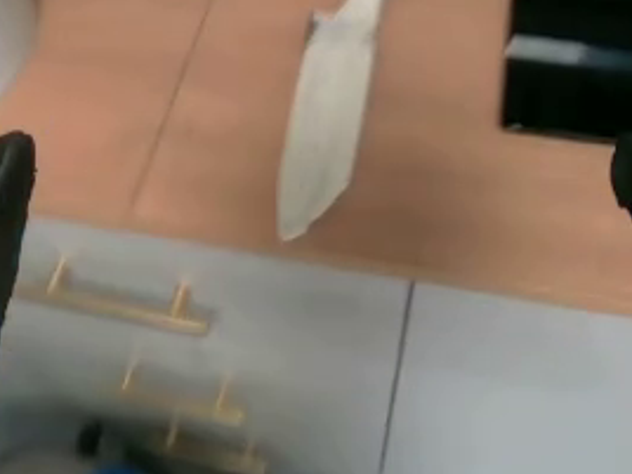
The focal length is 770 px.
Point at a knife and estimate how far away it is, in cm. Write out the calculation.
Location: (336, 102)
Edges: (302, 60), (371, 74)
Size in the image = √((371 − 302)² + (74 − 60)²) = 70 px
True size ≈ 3.9 cm
Distance = focal length × true size / size in the image = 770 × 3.9 / 70 = 42.9 cm
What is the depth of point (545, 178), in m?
0.384
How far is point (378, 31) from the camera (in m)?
0.438
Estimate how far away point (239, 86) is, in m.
0.427
